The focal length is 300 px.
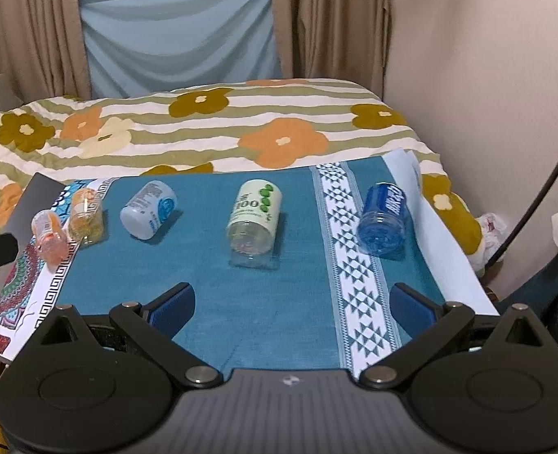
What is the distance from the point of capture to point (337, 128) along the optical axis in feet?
3.245

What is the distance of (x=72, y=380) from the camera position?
0.047 meters

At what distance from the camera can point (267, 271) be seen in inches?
15.22

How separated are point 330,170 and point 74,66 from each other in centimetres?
162.4

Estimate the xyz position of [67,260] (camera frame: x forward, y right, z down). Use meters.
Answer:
(0.399, -0.338, 0.058)

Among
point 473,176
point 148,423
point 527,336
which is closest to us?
point 148,423

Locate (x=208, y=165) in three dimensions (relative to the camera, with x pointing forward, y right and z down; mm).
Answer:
(850, -203, -177)

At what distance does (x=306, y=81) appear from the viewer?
1294 millimetres

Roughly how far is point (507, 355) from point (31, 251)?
23.86 inches

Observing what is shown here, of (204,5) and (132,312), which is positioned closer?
(132,312)

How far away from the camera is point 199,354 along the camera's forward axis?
0.309 m

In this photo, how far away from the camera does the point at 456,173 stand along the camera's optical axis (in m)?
0.936

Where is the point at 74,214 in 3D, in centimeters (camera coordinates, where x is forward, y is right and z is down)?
(39.5, -31.6, -1.5)

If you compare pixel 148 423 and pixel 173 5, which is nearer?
pixel 148 423

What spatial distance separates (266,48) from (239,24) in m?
0.203

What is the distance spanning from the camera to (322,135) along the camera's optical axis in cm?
95.8

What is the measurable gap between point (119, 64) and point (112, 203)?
1.376 m

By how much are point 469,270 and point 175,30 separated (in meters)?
1.668

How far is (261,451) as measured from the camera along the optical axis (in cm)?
3.8

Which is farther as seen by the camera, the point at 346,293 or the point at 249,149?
the point at 249,149

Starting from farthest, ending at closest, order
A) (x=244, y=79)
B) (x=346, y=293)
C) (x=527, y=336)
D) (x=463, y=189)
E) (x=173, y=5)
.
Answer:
(x=244, y=79), (x=173, y=5), (x=463, y=189), (x=346, y=293), (x=527, y=336)

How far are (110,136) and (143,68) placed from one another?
0.666 meters

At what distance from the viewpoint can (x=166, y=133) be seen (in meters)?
1.011
